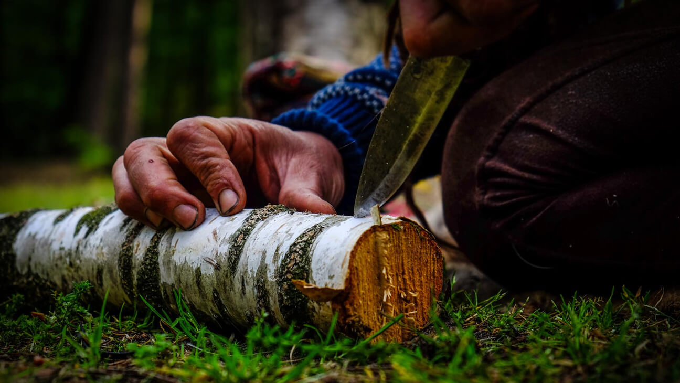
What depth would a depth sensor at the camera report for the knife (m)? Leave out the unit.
0.342
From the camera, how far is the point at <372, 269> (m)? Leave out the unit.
0.294
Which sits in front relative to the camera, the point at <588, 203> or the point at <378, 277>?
point at <378, 277>
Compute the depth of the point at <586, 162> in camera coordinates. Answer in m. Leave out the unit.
0.362
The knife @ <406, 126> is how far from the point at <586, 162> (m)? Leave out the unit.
0.115
